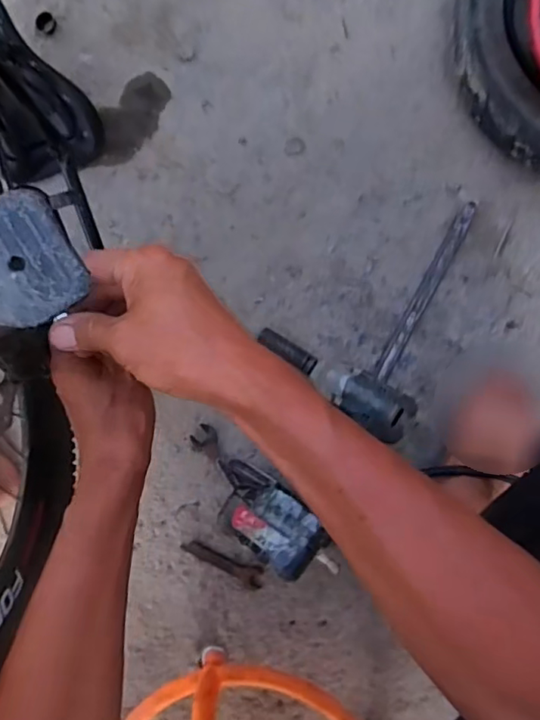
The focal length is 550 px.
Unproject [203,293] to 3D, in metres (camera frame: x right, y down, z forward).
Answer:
(-0.039, -0.039, 0.325)

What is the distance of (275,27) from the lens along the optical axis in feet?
2.30

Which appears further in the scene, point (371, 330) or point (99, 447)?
point (371, 330)

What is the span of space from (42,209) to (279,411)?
193 mm

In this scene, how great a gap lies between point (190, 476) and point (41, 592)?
35.4cm

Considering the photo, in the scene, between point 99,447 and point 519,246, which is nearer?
point 99,447

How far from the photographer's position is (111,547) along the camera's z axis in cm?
36.9

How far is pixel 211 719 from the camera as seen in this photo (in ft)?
1.78

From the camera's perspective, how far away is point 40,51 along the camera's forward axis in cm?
73.6

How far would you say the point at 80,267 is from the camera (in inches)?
4.86

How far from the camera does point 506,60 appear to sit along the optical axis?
59.7 centimetres

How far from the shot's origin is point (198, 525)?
702mm

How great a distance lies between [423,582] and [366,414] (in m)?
0.35

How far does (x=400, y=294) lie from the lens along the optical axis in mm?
682

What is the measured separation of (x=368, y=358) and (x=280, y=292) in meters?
0.14

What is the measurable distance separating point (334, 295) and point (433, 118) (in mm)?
247

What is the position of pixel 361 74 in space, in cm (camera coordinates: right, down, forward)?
(11.4, -35.6, 68.8)

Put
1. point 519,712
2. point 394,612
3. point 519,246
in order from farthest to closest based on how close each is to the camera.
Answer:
point 519,246
point 394,612
point 519,712

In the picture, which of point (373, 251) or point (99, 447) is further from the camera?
point (373, 251)

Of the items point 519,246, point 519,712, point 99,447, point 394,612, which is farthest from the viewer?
point 519,246

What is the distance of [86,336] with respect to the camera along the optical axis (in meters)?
0.35

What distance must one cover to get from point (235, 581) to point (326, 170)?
0.53 metres

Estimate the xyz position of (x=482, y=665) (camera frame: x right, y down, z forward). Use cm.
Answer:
(9.9, 14.2, 25.6)
